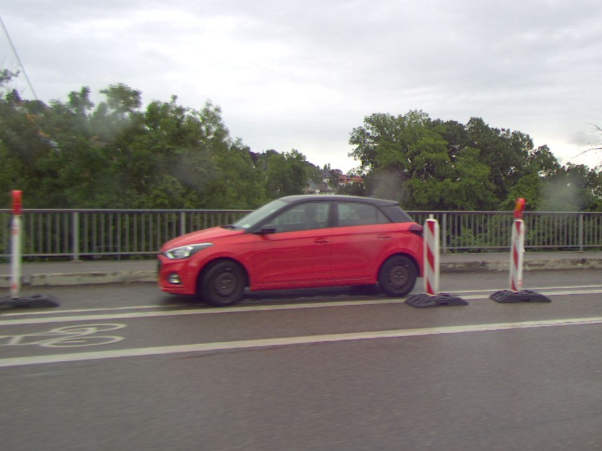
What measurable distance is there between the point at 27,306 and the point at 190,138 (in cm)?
3045

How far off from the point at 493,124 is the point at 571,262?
214 ft

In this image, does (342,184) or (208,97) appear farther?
(342,184)

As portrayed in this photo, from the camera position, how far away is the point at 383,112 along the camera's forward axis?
6333 cm

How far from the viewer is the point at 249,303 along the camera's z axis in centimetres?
783

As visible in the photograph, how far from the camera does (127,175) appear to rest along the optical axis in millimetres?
33415

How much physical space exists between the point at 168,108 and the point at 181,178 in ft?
22.5

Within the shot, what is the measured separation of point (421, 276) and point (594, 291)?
9.90 ft

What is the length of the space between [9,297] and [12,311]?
1.02 ft

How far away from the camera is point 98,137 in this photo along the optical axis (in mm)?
34470

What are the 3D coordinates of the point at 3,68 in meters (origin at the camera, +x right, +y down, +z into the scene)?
(-15.15, -7.87, 31.92)

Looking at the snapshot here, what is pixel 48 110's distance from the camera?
35.1 meters

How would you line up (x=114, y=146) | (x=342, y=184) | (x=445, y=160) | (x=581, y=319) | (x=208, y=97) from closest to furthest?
(x=581, y=319) → (x=114, y=146) → (x=208, y=97) → (x=445, y=160) → (x=342, y=184)

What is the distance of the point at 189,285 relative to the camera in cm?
775

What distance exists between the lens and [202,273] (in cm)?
776

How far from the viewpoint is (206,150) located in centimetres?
3336

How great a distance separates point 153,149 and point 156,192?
651cm

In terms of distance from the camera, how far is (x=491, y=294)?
8.11m

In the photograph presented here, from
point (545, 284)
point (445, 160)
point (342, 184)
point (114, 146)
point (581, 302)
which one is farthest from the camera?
point (342, 184)

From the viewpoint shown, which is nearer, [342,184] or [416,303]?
[416,303]

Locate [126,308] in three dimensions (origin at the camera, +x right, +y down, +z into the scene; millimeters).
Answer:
(-2169, 1001, 7663)

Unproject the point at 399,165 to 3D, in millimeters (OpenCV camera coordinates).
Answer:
(11263, -6503, 63267)
